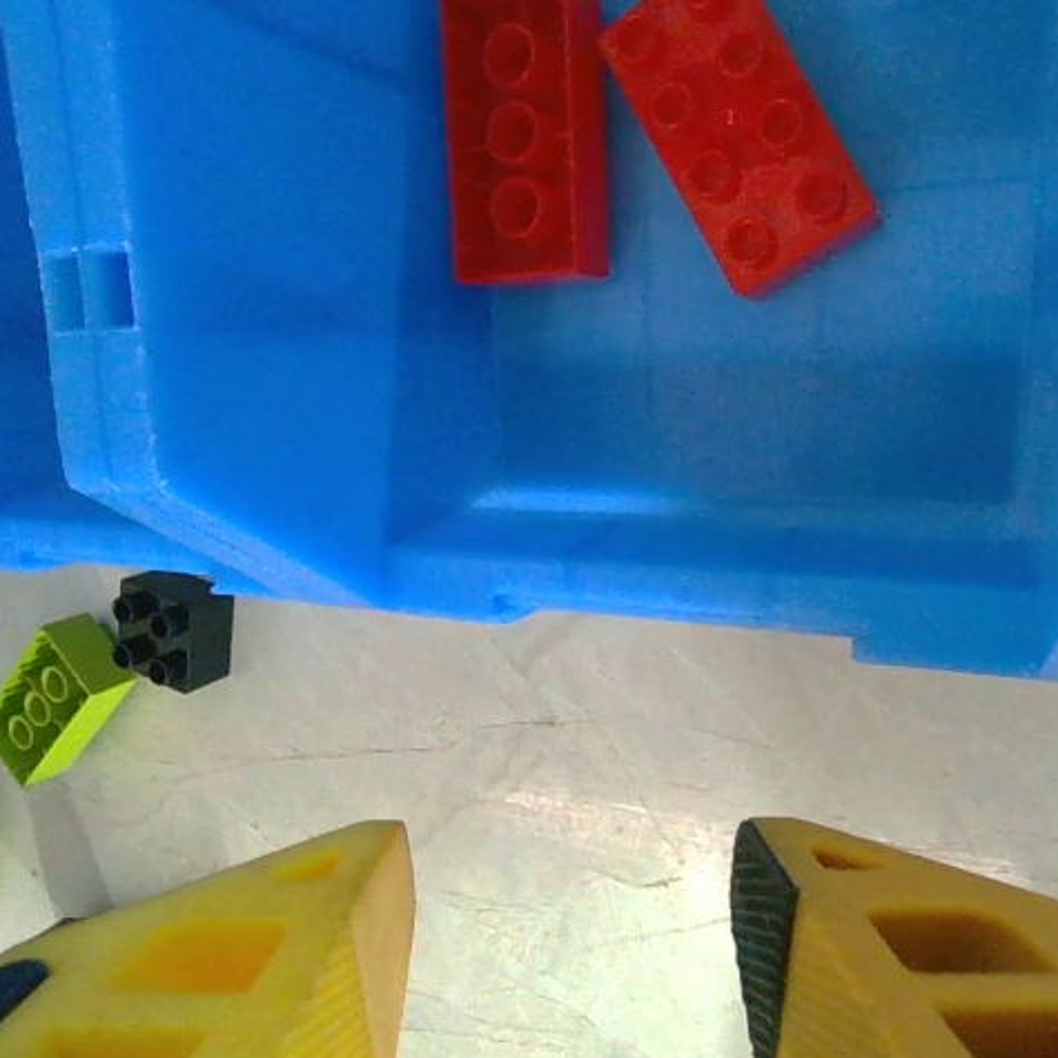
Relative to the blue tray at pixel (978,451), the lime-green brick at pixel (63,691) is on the left in the image.
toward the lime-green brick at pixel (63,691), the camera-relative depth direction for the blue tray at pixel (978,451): farther
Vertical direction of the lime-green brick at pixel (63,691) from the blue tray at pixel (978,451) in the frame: down
